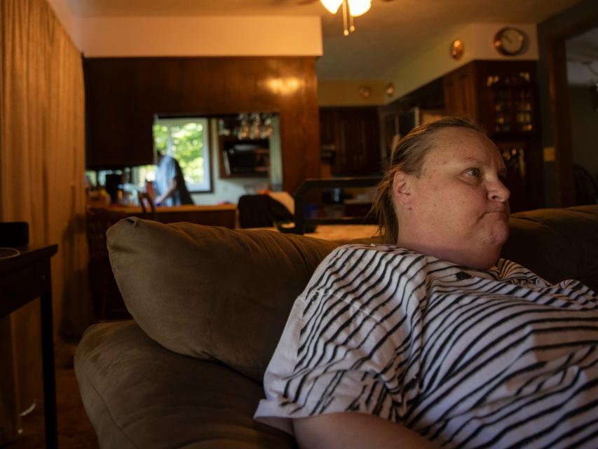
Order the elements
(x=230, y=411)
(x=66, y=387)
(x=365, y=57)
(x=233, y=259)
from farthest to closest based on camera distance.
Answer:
1. (x=365, y=57)
2. (x=66, y=387)
3. (x=233, y=259)
4. (x=230, y=411)

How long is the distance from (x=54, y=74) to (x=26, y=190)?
51.1 inches

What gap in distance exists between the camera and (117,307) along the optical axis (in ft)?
14.1

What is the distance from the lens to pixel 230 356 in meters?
0.90

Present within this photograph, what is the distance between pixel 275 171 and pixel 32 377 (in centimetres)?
355

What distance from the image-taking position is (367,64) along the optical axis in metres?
6.93

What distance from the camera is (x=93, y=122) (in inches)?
195

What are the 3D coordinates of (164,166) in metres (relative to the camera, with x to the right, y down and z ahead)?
(-1.36, -0.59, 5.19)

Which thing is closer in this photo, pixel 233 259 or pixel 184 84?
pixel 233 259

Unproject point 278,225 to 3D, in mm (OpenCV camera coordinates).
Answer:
(-102, 5, 2581)

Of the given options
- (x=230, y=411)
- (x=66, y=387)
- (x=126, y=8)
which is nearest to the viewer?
(x=230, y=411)

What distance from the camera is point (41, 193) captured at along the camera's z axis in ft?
9.63

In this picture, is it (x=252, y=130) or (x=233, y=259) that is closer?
(x=233, y=259)

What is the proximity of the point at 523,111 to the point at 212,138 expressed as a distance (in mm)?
3497

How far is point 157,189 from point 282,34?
6.69 feet

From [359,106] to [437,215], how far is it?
7.21 meters

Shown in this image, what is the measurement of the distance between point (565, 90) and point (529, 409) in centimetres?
555

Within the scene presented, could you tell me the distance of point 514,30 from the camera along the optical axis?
561 cm

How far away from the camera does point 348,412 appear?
0.67 metres

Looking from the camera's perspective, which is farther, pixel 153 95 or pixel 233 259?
pixel 153 95

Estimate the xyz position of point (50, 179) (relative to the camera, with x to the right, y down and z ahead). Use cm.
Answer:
(-155, -28, 319)

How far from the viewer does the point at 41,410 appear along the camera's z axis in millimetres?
2492

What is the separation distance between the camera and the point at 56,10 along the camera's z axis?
3960 mm
